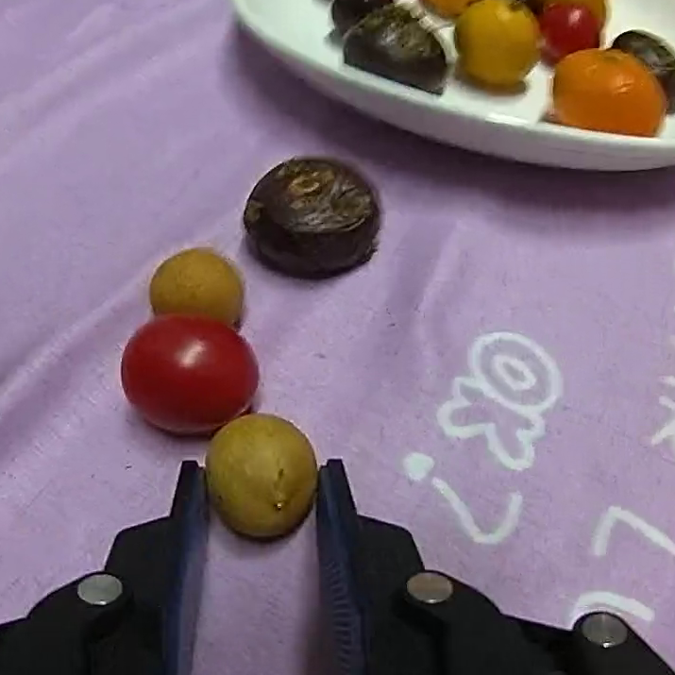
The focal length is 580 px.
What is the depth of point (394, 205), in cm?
18.4
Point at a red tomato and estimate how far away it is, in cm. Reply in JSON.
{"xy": [190, 375], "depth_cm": 12.8}
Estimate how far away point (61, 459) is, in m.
0.140
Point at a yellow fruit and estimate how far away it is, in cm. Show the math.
Pixel: (196, 285)
Edge pixels: (152, 276), (244, 291)
Apparent span = sqrt((244 - 152)^2 + (291 - 276)^2) = 93 px
True span ≈ 2.5 cm
Distance from the camera = focal length * true span / apparent span = 580 * 2.5 / 93 = 15.6 cm
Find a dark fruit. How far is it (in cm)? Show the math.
Pixel: (312, 217)
Edge pixels: (242, 218), (380, 218)
Apparent span = 380 - 242 = 138 px
True span ≈ 4.0 cm
Distance from the camera = focal length * true span / apparent span = 580 * 4.0 / 138 = 16.8 cm
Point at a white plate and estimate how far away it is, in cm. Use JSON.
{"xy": [501, 132], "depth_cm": 15.8}
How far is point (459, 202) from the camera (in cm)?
18.3
